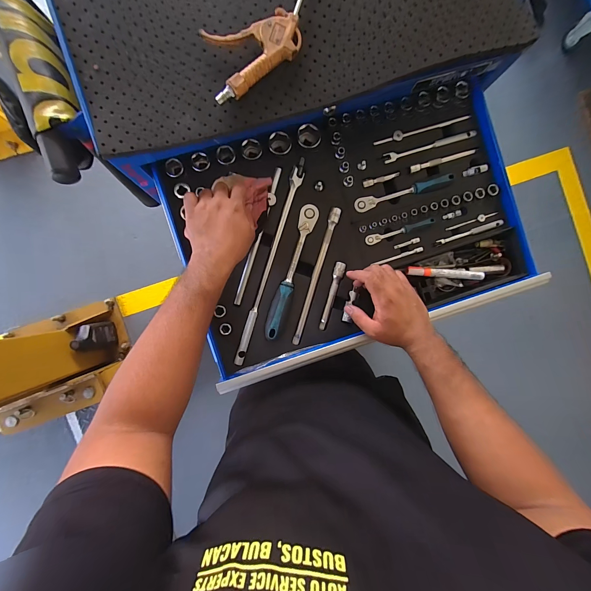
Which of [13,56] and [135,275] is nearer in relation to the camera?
[13,56]

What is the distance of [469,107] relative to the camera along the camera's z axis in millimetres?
501

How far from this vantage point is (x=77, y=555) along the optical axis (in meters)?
0.176

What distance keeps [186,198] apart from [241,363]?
0.278 meters

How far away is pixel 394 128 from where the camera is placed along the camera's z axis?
495mm

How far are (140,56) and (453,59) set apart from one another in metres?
0.449

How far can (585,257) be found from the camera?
1.522m

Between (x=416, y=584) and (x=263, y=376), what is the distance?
0.320 m

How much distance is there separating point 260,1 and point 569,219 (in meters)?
1.950

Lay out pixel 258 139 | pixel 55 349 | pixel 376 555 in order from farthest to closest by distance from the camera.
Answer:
pixel 55 349 > pixel 258 139 > pixel 376 555

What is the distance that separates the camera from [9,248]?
137.2cm

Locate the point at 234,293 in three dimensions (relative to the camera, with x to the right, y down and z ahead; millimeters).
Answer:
(-105, -4, 468)

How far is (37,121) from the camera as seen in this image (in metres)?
0.398

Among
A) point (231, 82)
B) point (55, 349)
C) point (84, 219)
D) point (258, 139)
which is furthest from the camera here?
point (84, 219)

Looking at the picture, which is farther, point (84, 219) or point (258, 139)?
point (84, 219)

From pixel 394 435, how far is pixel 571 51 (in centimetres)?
238.4

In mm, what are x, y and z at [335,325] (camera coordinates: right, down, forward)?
(71, 53, 484)

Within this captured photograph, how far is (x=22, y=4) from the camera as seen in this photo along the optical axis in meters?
0.418

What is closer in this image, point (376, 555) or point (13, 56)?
point (376, 555)

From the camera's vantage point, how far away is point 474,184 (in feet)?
1.625

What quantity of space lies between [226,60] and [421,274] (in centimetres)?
45.8

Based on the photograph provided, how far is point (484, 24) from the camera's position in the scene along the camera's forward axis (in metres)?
0.396

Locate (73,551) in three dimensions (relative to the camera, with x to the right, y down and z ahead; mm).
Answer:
(-144, 165, 176)
